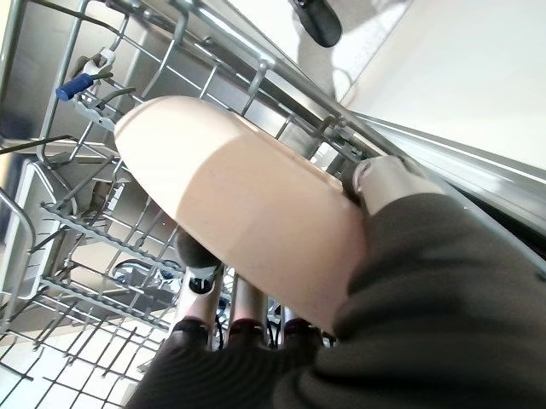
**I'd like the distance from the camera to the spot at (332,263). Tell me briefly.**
8.0 centimeters from the camera.

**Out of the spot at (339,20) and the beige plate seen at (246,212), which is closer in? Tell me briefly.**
Going with the beige plate seen at (246,212).

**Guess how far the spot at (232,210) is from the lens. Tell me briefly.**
Somewhere near 8.2 centimeters.

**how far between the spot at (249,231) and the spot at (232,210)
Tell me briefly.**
Roughly 0.8 centimeters.

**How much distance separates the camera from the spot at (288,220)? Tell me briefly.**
8.1 centimeters from the camera.

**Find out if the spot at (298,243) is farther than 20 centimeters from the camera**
No

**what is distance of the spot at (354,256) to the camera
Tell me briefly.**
It's roughly 8.1 centimeters from the lens.

